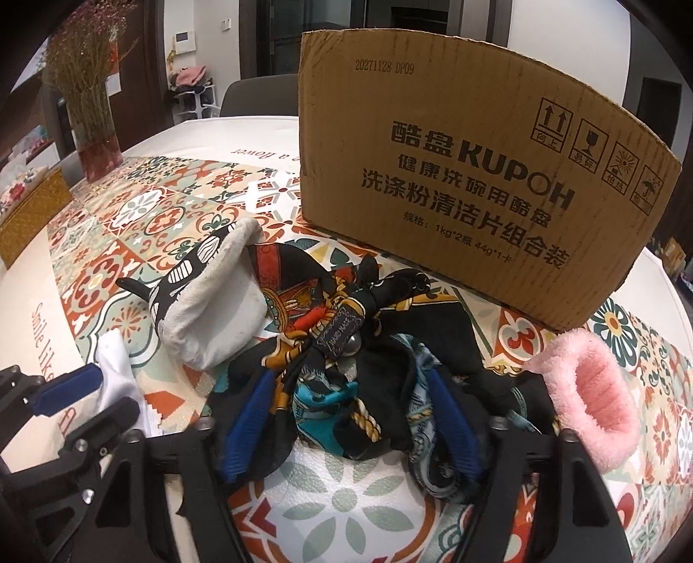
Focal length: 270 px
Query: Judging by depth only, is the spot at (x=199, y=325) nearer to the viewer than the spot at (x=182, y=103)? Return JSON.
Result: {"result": true}
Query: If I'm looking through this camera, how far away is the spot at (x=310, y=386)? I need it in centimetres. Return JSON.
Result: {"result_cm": 10.0}
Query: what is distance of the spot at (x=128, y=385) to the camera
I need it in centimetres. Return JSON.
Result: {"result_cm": 10.2}
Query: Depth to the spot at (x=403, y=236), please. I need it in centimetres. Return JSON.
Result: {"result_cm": 16.9}
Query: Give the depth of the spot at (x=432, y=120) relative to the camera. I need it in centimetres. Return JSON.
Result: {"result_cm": 10.7}
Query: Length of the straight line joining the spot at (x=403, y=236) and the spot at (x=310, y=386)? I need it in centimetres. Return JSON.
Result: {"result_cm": 11.3}
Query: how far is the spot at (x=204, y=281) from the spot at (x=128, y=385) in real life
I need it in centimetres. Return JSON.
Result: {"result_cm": 7.8}
